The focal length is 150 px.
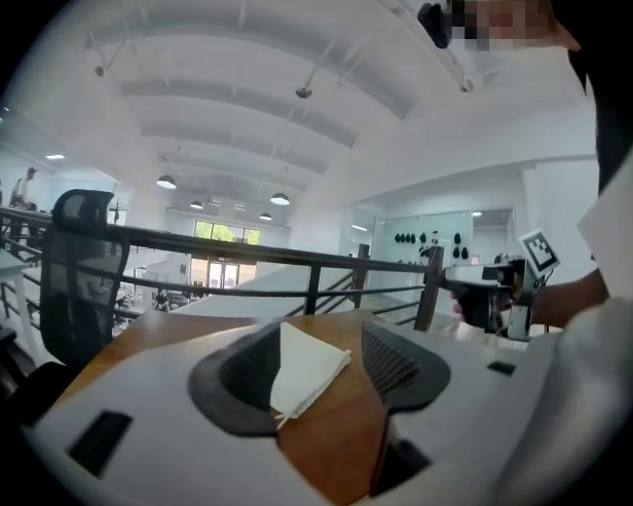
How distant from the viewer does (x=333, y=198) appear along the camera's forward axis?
3.91 metres

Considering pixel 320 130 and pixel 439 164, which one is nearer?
pixel 439 164

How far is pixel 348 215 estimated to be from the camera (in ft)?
12.99

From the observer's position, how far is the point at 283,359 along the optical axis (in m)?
0.35

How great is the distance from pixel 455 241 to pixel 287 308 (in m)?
3.87

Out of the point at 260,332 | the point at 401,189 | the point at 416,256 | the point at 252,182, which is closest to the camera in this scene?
the point at 260,332

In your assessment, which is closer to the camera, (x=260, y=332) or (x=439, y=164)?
(x=260, y=332)

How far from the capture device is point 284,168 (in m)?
4.47

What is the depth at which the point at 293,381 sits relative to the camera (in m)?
0.28

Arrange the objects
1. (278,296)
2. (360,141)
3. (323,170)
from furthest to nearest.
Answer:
(323,170)
(360,141)
(278,296)

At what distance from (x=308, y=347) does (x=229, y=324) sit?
11.15 inches

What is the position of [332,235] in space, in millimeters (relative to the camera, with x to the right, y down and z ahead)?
(426, -469, 4106)

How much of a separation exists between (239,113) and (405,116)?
3325 millimetres

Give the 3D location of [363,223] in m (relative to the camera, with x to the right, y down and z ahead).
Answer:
(1.424, -0.908, 4.547)

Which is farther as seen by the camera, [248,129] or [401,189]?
[248,129]

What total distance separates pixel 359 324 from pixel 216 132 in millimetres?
4990

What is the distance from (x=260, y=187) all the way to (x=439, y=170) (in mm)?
5468

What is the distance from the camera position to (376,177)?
2.62 m

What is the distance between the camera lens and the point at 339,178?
3.76 metres

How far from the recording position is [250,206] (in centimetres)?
560.6

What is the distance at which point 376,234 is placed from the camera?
4.71 meters

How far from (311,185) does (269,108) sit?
9.986 ft

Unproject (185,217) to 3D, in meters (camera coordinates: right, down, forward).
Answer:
(-4.992, -1.330, 4.835)
